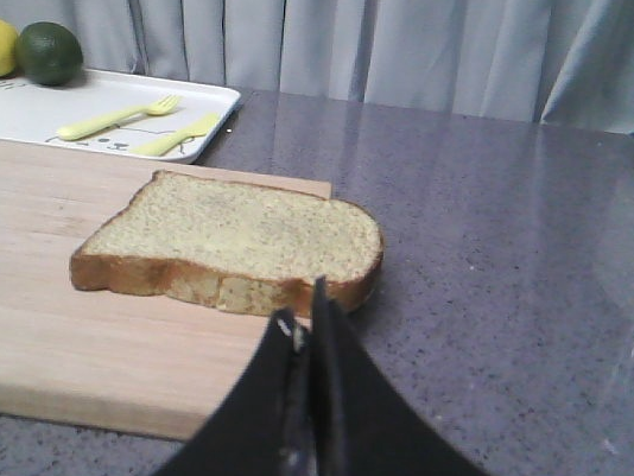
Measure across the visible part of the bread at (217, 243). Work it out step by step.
True size ≈ 14.0 cm
Edges: (100, 226), (379, 268)
Apparent size = sqrt((379 - 100)^2 + (268 - 226)^2) = 282 px
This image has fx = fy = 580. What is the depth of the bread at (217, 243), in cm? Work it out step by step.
Depth = focal length * true size / apparent size = 580 * 14.0 / 282 = 28.8 cm
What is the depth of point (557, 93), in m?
0.742
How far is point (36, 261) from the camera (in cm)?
29.2
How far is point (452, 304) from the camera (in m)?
0.328
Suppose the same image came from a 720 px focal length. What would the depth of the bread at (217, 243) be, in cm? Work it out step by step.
Depth = focal length * true size / apparent size = 720 * 14.0 / 282 = 35.7 cm
